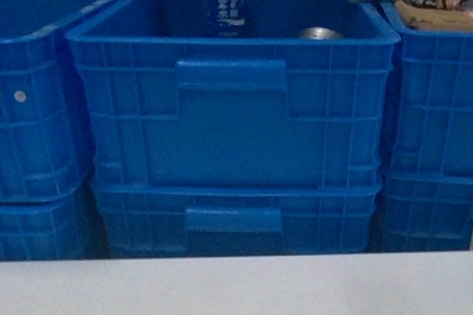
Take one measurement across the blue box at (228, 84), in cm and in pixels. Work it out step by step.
Physical size ≈ 29.2 cm
Endpoints: (85, 84), (385, 84)
Apparent size = 385 − 85 = 300 px
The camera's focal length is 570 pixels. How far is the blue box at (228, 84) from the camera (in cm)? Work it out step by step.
Depth = focal length × physical size ÷ apparent size = 570 × 29.2 ÷ 300 = 55.5 cm
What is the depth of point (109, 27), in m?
0.627
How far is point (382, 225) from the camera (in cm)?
69.7
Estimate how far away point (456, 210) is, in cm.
66.3
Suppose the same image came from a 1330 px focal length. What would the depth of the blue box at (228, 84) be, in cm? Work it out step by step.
Depth = focal length × physical size ÷ apparent size = 1330 × 29.2 ÷ 300 = 129.5 cm
